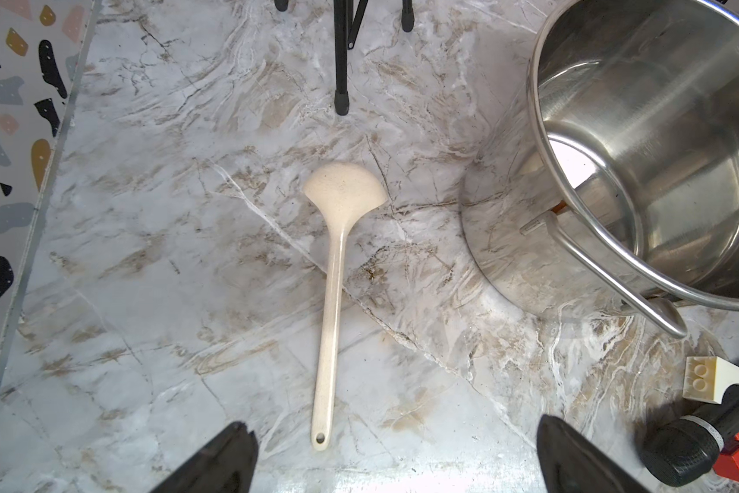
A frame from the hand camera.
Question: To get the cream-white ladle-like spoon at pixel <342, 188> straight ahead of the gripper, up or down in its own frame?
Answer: To aim directly at the cream-white ladle-like spoon at pixel <342, 188>, the end effector must shift, in its own frame, up.

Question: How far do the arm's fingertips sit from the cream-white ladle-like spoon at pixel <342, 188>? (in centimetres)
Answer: The fingertips are 23 centimetres from the cream-white ladle-like spoon at pixel <342, 188>.

